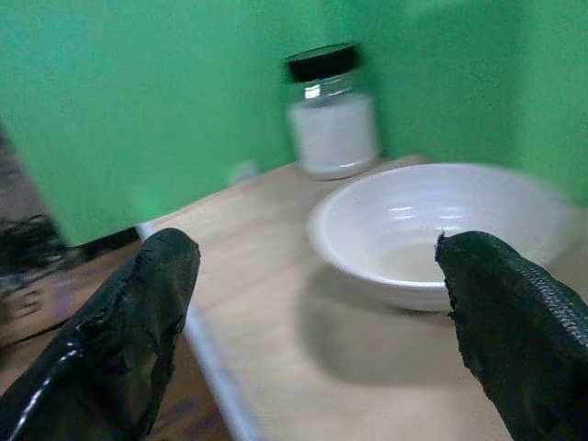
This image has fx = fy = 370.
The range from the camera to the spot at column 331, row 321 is 27.9 centimetres.
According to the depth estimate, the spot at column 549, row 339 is 6.1 centimetres from the camera.
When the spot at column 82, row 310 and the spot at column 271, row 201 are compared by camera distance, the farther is the spot at column 271, row 201.
